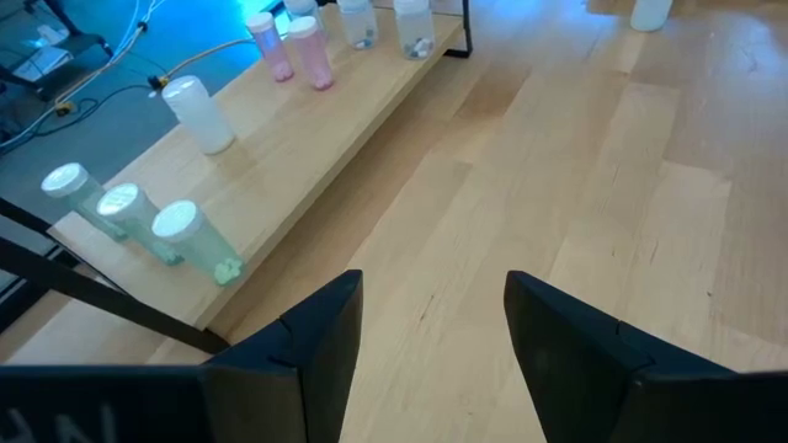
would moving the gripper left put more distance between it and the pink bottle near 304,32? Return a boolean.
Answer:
false
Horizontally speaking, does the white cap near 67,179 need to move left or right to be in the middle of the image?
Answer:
right
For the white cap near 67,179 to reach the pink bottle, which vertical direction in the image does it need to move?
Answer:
up
